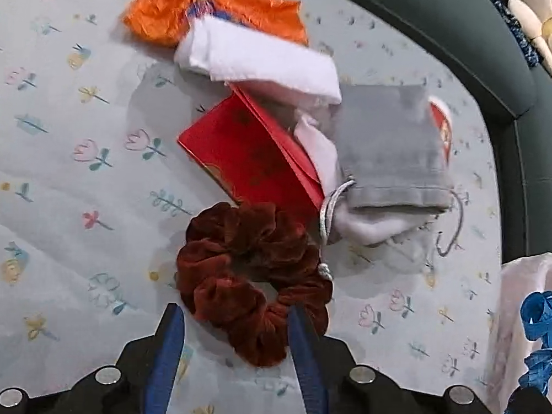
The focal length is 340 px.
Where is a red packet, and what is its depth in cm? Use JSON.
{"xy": [237, 141], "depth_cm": 20.0}
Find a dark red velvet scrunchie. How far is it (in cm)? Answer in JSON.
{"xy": [259, 236], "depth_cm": 16.2}
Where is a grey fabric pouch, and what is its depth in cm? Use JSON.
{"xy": [387, 139], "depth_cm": 18.4}
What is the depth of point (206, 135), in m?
0.197
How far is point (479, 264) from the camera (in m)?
0.247
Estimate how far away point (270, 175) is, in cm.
20.0
